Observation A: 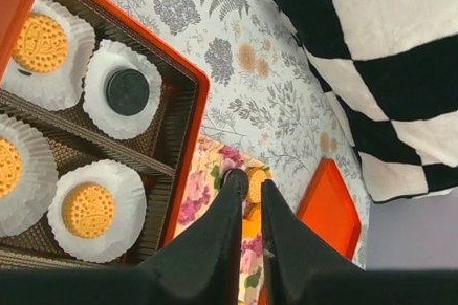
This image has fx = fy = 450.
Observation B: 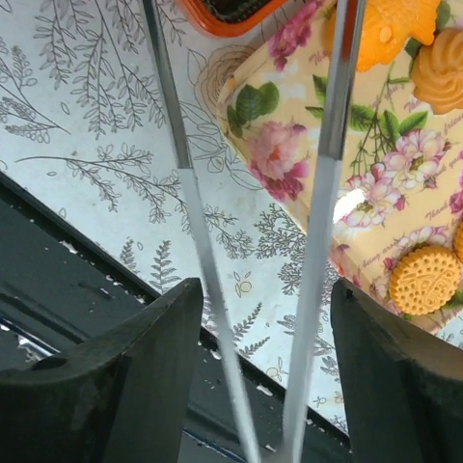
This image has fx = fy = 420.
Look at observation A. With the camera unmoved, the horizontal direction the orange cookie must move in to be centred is right.
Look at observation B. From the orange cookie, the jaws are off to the left as seen in the photo.
